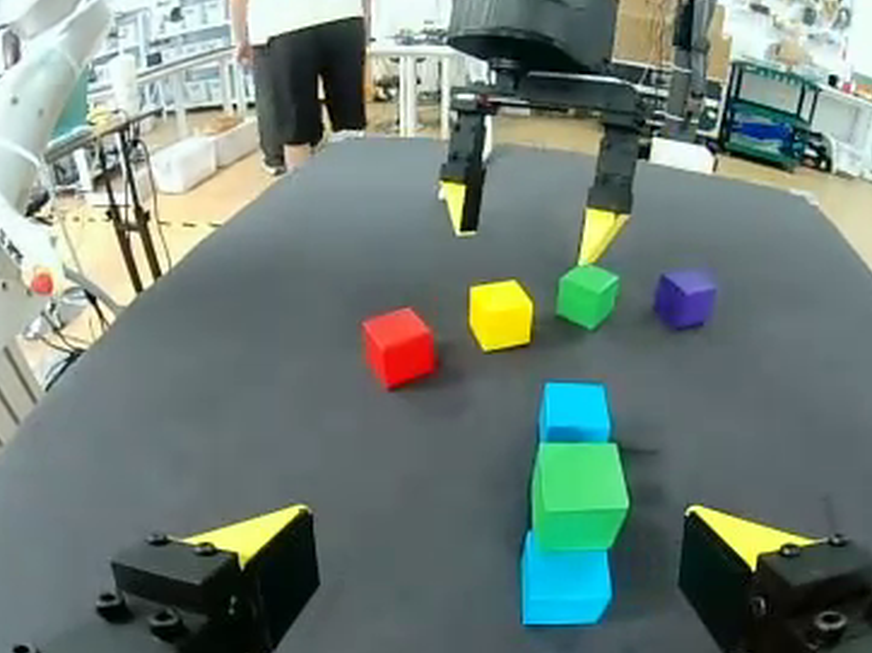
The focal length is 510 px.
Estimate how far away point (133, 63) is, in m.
0.953
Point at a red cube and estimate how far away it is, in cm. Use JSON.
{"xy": [401, 348], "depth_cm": 27.3}
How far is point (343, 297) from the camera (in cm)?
35.1
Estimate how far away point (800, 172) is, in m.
3.451
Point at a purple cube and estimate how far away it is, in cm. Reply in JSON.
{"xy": [685, 292], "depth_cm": 33.4}
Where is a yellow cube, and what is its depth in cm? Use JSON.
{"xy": [497, 307], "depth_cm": 30.5}
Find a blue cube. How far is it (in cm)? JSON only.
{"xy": [574, 415], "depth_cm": 23.7}
